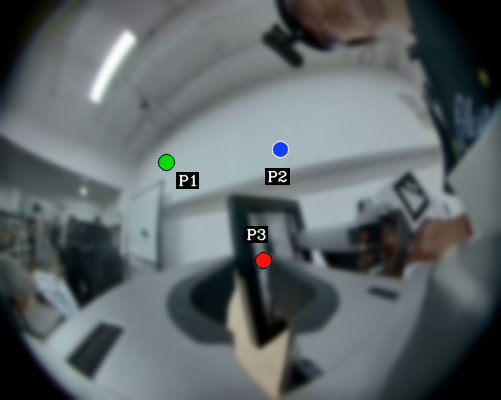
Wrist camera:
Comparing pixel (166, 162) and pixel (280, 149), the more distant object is pixel (166, 162).
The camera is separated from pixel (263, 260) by 11.4 centimetres.
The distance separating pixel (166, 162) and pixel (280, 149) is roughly 162.6 centimetres.
